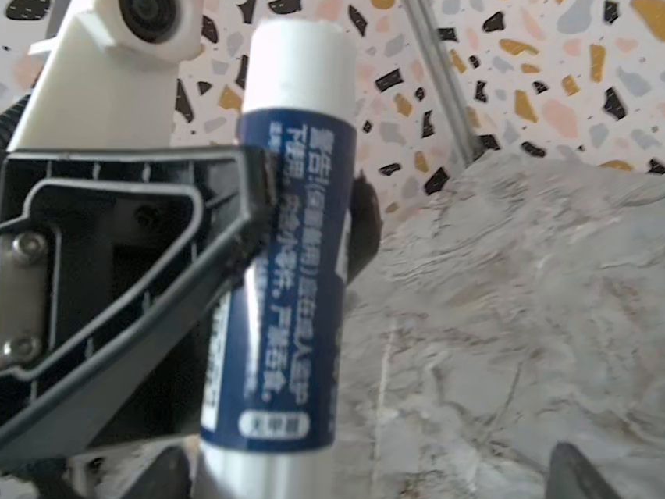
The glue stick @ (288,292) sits 3.8 in from the camera.
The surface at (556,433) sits 17.5 in from the camera.
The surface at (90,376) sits 4.3 in from the camera.
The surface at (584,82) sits 25.7 in from the camera.
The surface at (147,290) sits 4.2 in from the camera.
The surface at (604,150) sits 27.4 in from the camera.
